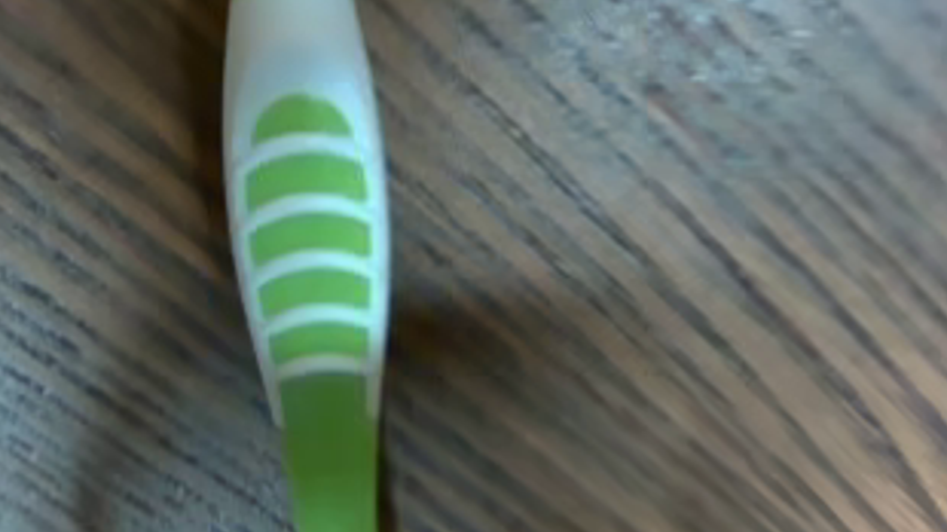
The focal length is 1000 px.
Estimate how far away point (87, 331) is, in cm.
9.7
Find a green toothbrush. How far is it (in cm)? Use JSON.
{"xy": [303, 126], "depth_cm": 7.8}
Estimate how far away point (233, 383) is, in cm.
9.9
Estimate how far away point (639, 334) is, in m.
0.10
